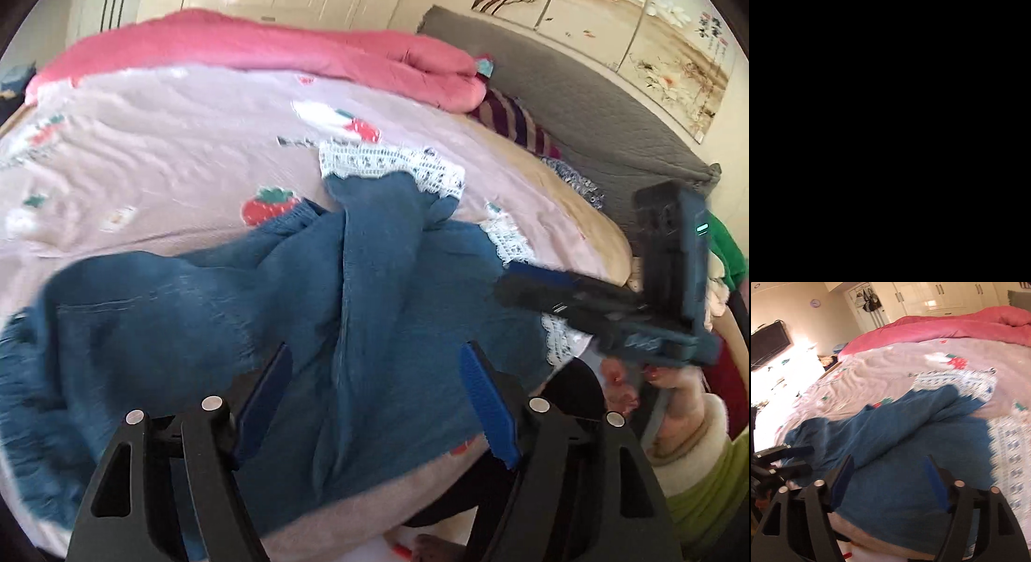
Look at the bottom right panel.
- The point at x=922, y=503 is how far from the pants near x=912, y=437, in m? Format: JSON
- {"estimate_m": 0.097}
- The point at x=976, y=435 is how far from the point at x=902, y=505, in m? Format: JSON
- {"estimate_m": 0.132}
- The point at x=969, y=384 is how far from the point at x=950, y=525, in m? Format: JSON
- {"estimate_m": 0.270}
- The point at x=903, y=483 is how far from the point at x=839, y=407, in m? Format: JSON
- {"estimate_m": 0.313}
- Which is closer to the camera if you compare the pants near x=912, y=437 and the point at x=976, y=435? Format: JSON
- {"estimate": "point at x=976, y=435"}
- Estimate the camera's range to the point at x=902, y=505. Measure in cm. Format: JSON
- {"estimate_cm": 13.3}
